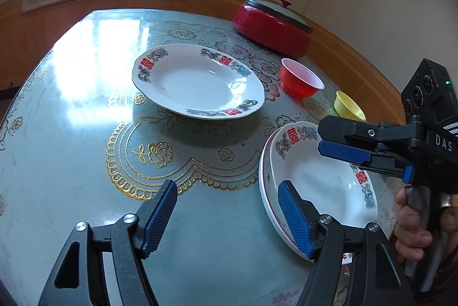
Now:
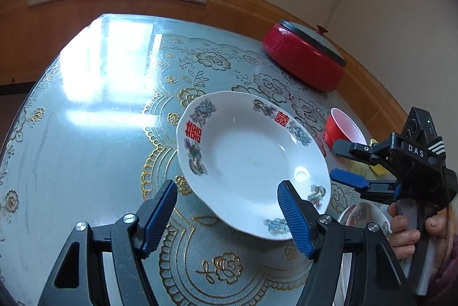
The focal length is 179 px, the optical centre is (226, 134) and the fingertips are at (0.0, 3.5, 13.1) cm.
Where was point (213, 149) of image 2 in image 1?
[162, 77]
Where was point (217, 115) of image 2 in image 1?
[169, 57]
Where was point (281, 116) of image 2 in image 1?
[225, 58]
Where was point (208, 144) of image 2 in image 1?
[158, 73]
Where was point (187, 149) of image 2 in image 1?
[139, 69]
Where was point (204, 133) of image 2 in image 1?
[155, 67]
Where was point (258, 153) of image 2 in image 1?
[202, 82]
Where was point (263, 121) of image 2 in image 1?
[209, 63]
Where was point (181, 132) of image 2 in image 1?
[137, 62]
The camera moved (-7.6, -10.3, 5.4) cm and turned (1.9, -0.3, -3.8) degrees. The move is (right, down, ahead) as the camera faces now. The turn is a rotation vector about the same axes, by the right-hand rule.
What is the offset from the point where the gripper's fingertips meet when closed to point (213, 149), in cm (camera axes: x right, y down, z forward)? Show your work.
In image 1: (162, 77)
Lens distortion: too large to triangulate
Depth by eye ≈ 20.7 cm
Right of the camera = (x - centre x) · depth / focal length = (213 - 226) · 20.7 / 179 = -1.5 cm
Down from the camera = (y - centre y) · depth / focal length = (149 - 134) · 20.7 / 179 = 1.7 cm
Offset = (right, down, depth) - fingertips = (-1.5, 1.7, 20.7) - (0.0, 3.5, 13.1) = (-1.5, -1.8, 7.6) cm
Between the fingers? no
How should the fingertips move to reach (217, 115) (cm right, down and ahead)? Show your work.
In image 1: (169, 57)
Lens distortion: too large to triangulate
Depth by eye ≈ 22.7 cm
Right of the camera = (x - centre x) · depth / focal length = (217 - 226) · 22.7 / 179 = -1.1 cm
Down from the camera = (y - centre y) · depth / focal length = (115 - 134) · 22.7 / 179 = -2.4 cm
Offset = (right, down, depth) - fingertips = (-1.1, -2.4, 22.7) - (0.0, 3.5, 13.1) = (-1.1, -5.9, 9.6) cm
Between the fingers? no
